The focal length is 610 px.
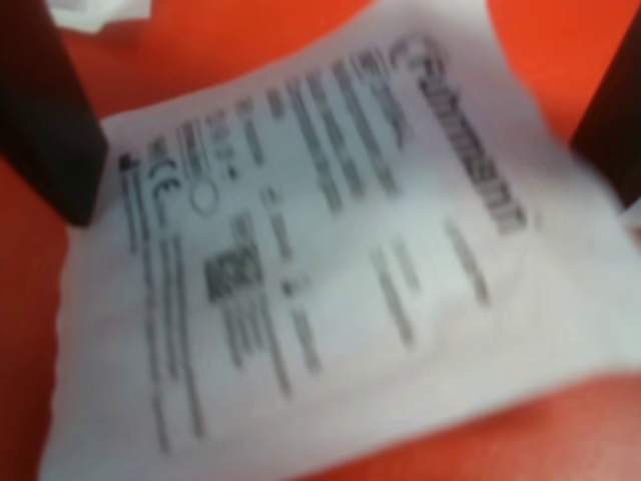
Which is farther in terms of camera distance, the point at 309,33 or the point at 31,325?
the point at 309,33

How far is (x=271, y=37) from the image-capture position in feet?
0.49

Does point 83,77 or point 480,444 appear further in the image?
point 83,77

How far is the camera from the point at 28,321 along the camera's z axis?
0.12m

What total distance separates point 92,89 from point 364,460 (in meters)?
0.10

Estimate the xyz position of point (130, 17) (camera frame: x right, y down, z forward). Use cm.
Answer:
(-4.7, -5.4, 15.3)

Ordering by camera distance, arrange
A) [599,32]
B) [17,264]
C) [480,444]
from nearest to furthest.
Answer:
[480,444]
[17,264]
[599,32]

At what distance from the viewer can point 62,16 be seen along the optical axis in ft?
0.51

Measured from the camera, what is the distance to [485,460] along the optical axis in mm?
99

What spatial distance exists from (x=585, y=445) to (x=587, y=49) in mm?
89

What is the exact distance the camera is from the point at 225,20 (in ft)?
0.50

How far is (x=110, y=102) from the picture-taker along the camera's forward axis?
14.2cm

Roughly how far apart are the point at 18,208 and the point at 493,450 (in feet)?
0.34

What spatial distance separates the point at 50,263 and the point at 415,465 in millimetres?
80

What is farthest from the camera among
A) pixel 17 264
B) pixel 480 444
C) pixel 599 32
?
pixel 599 32

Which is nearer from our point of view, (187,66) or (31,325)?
(31,325)

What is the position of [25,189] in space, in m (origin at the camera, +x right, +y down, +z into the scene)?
(-0.063, -0.009, 0.132)

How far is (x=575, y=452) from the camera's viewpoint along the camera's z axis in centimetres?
10.0

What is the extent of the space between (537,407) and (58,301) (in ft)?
0.29

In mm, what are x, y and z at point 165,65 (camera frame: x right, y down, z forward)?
(-37, -40, 147)

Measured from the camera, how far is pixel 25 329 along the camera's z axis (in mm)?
116

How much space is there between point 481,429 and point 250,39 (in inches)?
4.05

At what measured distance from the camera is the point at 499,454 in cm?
10.0
